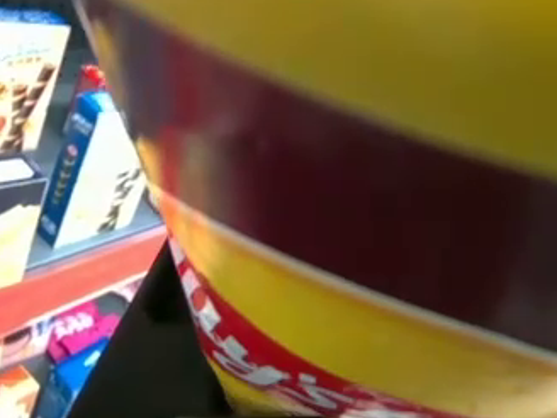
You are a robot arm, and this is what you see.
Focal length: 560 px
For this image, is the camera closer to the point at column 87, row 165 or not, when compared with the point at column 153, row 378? no
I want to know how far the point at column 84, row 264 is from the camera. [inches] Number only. 19.6
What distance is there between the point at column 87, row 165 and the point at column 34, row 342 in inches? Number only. 19.5
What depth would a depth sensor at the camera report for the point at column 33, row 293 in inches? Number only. 18.2
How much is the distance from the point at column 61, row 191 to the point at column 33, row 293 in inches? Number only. 3.4
